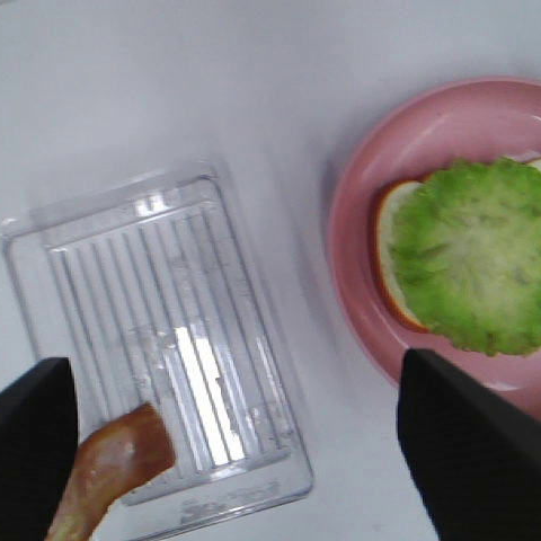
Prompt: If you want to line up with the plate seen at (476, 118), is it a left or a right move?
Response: right

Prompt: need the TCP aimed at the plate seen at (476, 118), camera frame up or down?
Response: up

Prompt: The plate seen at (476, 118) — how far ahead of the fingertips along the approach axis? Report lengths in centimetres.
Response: about 25.8 cm

